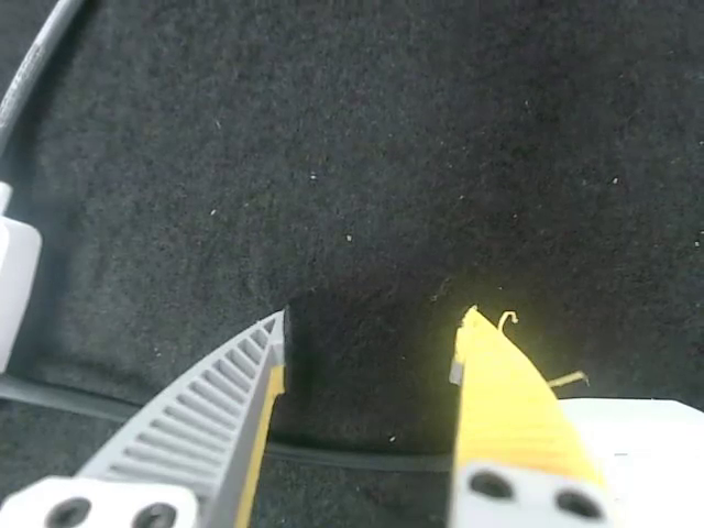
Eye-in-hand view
Operator: Range to the point at column 678, row 452 (cm)?
Robot: The camera is 12.7 centimeters from the point at column 678, row 452.
Operator: Out of the point at column 664, row 111 and the point at column 641, row 431, which one is the farther away?
Robot: The point at column 664, row 111 is further.
Operator: How far would I have to move to get from the point at column 285, row 314 to the point at column 523, row 36 in a straight line (cm)?
Robot: My estimate is 10.6 centimeters.
Operator: Work out how far the point at column 523, row 36 is from the camera's viewpoint. [cm]
Robot: I'd say 14.7 centimeters.
